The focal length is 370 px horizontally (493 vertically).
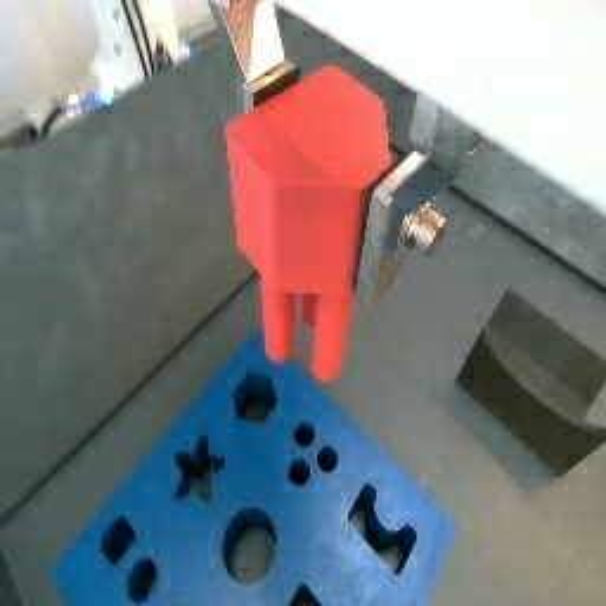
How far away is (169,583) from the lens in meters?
0.28

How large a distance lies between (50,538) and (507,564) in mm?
417

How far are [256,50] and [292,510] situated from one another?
262 mm

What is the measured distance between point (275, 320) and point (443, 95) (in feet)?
0.37

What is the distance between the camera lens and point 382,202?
104 millimetres

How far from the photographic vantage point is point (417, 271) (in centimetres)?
49.8

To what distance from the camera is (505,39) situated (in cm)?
6.2

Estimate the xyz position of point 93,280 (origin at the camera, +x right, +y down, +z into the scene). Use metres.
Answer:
(-0.209, -0.020, 0.380)

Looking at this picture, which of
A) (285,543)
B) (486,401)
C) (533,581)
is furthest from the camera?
(486,401)

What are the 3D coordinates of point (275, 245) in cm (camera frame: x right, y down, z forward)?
(-0.7, -1.5, 12.5)

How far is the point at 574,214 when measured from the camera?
1.613ft

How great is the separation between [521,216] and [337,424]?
0.38 meters

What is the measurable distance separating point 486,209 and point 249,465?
445mm

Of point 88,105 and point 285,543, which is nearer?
point 285,543

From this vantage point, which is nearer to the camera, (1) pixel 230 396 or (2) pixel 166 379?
(1) pixel 230 396

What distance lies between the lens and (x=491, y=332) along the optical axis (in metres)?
0.44

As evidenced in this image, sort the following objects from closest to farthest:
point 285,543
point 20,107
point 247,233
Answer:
point 247,233
point 285,543
point 20,107

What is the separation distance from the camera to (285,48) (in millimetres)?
497

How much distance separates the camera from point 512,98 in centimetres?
6.4

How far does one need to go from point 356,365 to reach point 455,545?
0.16 metres

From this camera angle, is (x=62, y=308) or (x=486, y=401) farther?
(x=486, y=401)

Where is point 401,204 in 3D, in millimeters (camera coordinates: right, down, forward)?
(30, -21, 105)

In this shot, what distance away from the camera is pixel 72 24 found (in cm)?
74.2
